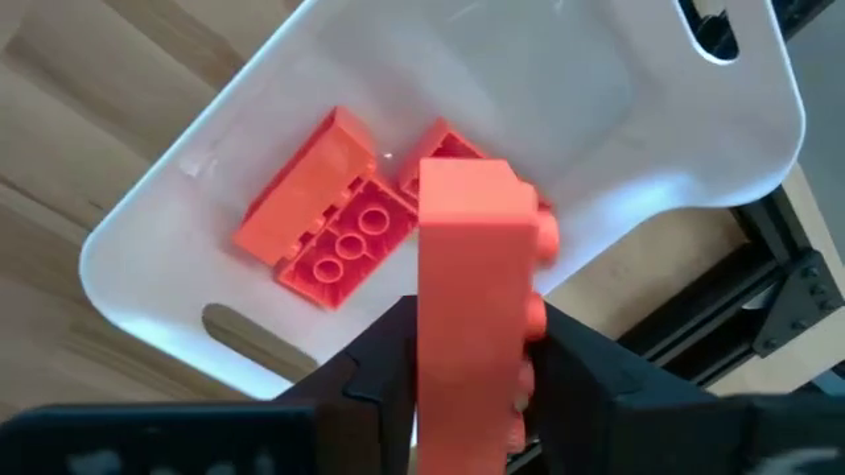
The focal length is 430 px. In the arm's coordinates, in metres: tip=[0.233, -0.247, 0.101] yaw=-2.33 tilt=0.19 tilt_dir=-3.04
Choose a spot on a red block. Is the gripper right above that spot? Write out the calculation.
Red block: at (473, 284)
Going straight down, the gripper lands at: (472, 311)
Error right in the picture ≈ -0.006 m
Error up in the picture ≈ 0.026 m
Picture right, in the arm's axes = (cos(yaw), sin(yaw)) = (cos(-2.33), sin(-2.33)) = (-0.688, -0.725)
Picture up, in the arm's axes = (-sin(yaw), cos(yaw)) = (0.725, -0.688)
Move = error right × picture right + error up × picture up = -0.006 × (-0.688, -0.725) + 0.026 × (0.725, -0.688) = (0.023, -0.014) m
Goal = tip + move = (0.233, -0.247) + (0.023, -0.014) = (0.256, -0.261) m
Distance to move = √(0.023² + (-0.014)²) = 0.027 m
Lined up (within 0.02 m)? 0.027 ≥ 0.02, so no
